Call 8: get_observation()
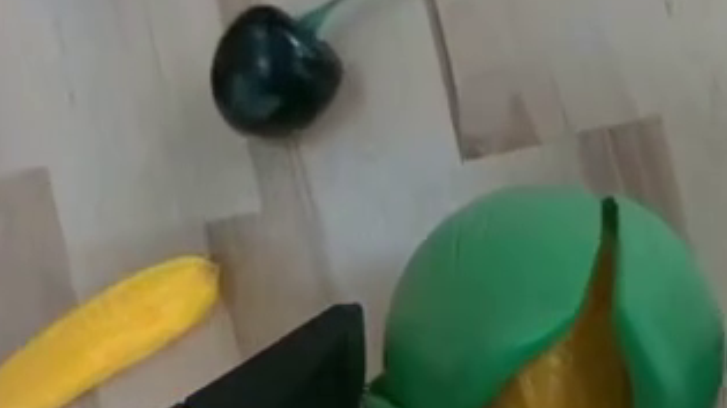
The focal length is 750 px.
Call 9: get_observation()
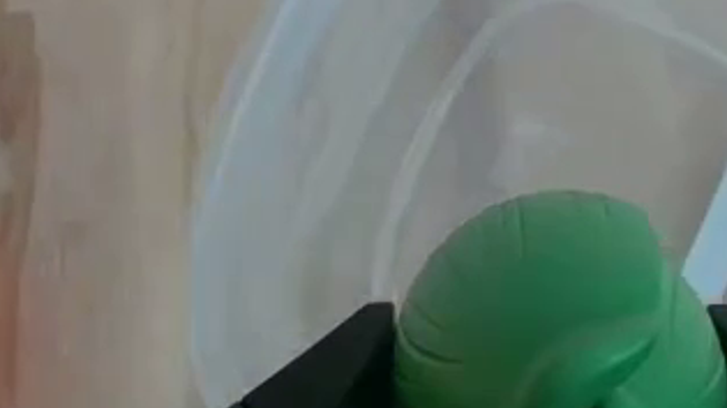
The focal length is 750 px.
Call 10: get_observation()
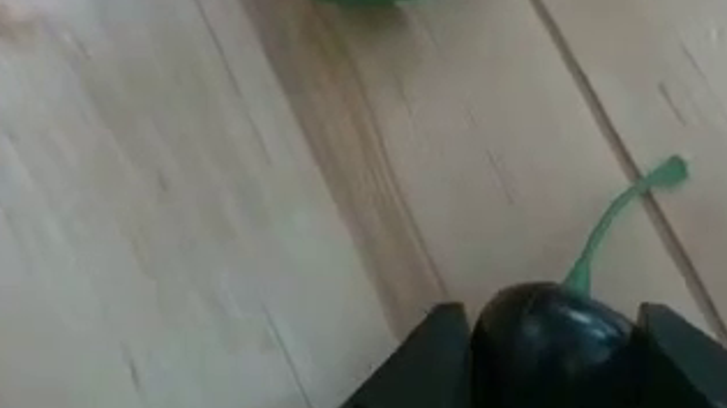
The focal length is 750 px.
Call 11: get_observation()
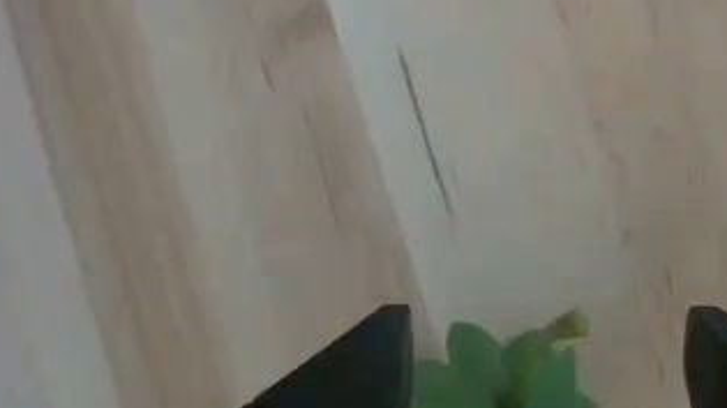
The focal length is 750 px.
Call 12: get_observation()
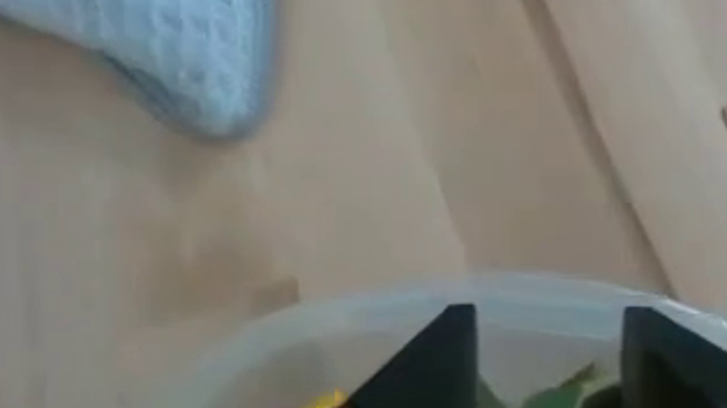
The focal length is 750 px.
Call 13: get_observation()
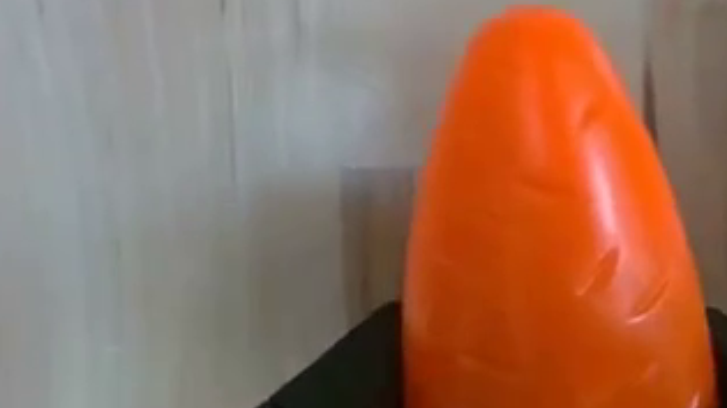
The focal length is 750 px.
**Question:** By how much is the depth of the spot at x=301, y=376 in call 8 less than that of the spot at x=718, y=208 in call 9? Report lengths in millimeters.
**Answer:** 97

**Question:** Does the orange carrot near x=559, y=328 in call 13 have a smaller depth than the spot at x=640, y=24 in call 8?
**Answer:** yes

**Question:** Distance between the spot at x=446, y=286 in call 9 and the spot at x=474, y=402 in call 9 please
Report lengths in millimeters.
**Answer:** 15

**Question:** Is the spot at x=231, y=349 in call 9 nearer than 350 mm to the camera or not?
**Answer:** yes

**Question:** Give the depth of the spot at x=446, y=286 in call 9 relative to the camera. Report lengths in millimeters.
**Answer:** 91

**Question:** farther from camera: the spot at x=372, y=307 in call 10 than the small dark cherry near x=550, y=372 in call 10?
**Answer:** yes

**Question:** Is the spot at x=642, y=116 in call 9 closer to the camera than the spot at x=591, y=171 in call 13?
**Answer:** no

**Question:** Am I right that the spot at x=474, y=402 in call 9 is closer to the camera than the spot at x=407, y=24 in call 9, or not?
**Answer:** yes

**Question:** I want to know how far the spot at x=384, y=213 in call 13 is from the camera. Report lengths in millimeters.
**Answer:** 107

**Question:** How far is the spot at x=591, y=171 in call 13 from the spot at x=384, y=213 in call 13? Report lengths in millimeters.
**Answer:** 38

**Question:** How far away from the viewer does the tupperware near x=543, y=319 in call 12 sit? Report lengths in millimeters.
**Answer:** 185

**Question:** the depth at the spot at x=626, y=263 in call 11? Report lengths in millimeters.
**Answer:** 136

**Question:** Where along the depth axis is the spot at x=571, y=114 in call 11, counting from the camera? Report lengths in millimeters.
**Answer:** 143

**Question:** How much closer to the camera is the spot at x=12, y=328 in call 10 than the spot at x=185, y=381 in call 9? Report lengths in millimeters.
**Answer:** 65

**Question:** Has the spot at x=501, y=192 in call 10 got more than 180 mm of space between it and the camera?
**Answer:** no

